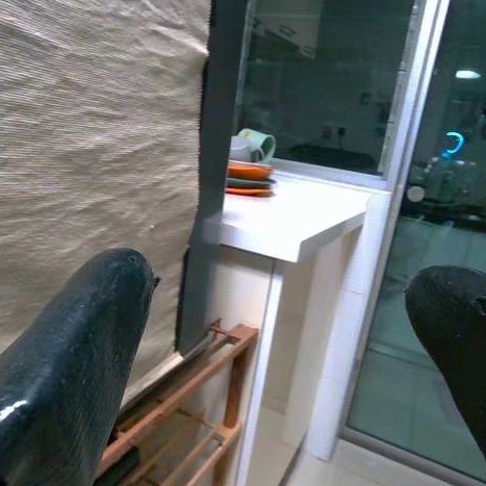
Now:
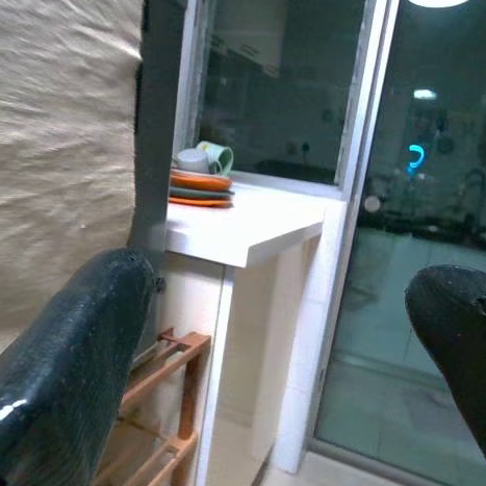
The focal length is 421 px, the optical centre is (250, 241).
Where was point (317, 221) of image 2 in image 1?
[361, 211]
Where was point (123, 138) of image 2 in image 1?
[189, 137]
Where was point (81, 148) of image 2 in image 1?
[153, 149]
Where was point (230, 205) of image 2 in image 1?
[271, 194]
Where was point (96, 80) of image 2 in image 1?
[168, 80]
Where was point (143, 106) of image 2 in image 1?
[207, 103]
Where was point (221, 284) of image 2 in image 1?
[270, 277]
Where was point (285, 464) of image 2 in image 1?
[318, 451]
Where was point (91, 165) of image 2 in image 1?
[160, 166]
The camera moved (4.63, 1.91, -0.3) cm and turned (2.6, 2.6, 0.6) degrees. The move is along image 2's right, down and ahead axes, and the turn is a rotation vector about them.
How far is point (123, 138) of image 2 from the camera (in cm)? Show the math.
Match in image 1: (189, 137)
Lens distortion: small
Corrected for the turn = (189, 137) rotated by (-2.6, -2.6, -0.6) degrees = (169, 157)
Shift in x = 169 - 123 = 46 px
Pixels from centre = 169 - 250 = -81 px
Depth = (focal length * move right - pixels from centre * move ahead) / shift = (421 * 4.63 - (-81) * (-0.3)) / 46 = (1949.23 - 24.3) / 46 = 1924.93 / 46 = 41.8 cm
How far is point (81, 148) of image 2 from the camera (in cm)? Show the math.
Match in image 1: (153, 149)
Lens distortion: small
Corrected for the turn = (153, 149) rotated by (-2.6, -2.6, -0.6) degrees = (133, 169)
Shift in x = 133 - 81 = 52 px
Pixels from centre = 133 - 250 = -117 px
Depth = (focal length * move right - pixels from centre * move ahead) / shift = (421 * 4.63 - (-117) * (-0.3)) / 52 = (1949.23 - 35.1) / 52 = 1914.13 / 52 = 36.8 cm
